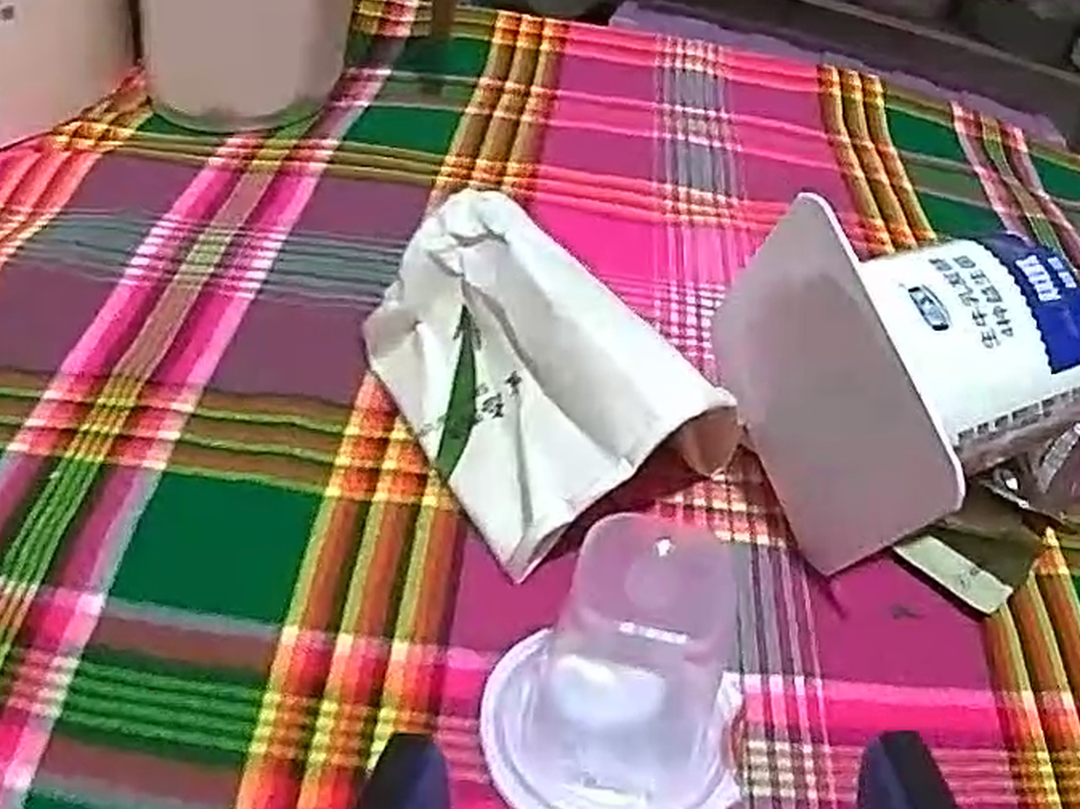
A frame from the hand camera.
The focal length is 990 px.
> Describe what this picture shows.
A crumpled white paper packet, a clear plastic cup and a white container on its side lie on a brightly coloured plaid cloth, with pale containers at the top left.
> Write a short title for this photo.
Empty packaging scattered on a colourful checked cloth.
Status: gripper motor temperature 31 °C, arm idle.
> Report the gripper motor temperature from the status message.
The gripper motor temperature is 31 °C.
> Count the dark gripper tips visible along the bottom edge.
There are two dark gripper tips.
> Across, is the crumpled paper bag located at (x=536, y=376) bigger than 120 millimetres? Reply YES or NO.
NO.
